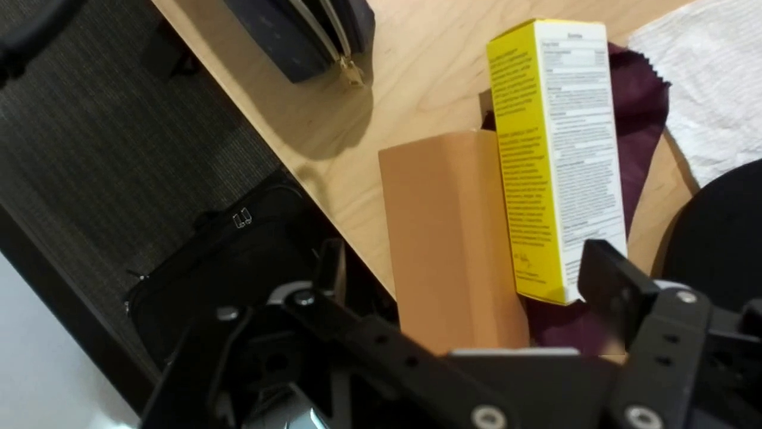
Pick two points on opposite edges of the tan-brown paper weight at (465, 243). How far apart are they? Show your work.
Actual size: about 6.6 cm
Endpoints: (391, 256), (507, 236)
Apparent size = sqrt((507 - 391)^2 + (256 - 236)^2) = 118 px
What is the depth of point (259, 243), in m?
0.844
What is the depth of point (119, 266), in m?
1.102
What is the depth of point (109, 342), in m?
1.083
